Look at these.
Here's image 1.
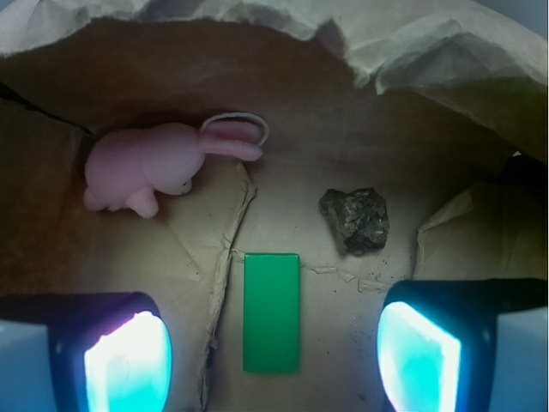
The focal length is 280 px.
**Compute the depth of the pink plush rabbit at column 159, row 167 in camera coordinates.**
around 6 inches

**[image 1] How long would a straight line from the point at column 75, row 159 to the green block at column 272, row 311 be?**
around 5 inches

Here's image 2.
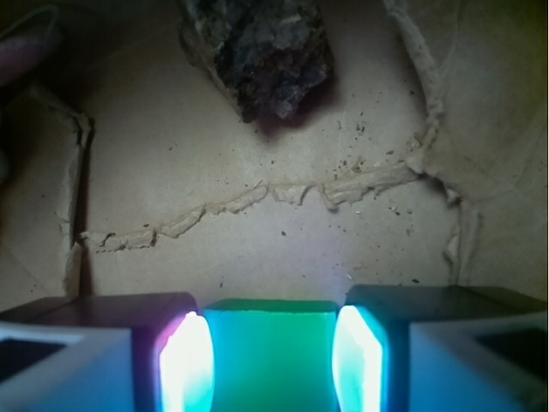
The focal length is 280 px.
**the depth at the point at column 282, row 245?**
around 3 inches

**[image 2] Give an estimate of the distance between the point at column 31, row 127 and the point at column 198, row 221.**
around 3 inches

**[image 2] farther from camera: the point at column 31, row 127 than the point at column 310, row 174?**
yes

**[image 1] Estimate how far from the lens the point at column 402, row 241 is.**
around 6 inches

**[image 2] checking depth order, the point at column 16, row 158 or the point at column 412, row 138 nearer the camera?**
the point at column 412, row 138

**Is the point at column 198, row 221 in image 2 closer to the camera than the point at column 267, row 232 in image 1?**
yes

